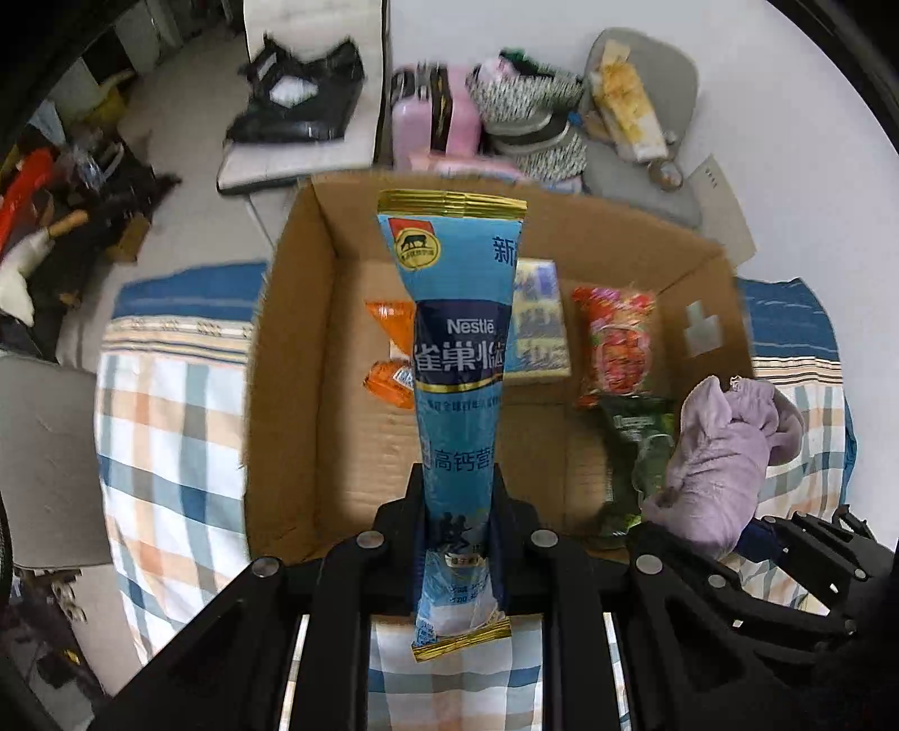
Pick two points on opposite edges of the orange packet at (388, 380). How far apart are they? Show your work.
True size ≈ 2.7 cm
Edge pixels: (388, 361), (388, 402)
Size in the image = 402 - 361 = 41 px
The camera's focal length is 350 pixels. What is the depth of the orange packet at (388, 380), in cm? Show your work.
Distance from the camera = focal length * true size / size in the image = 350 * 2.7 / 41 = 23.0 cm
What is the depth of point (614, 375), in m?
0.252
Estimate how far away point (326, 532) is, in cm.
23.2
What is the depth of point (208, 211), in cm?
100.2
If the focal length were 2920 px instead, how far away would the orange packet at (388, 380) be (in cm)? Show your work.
Distance from the camera = focal length * true size / size in the image = 2920 * 2.7 / 41 = 192.3 cm
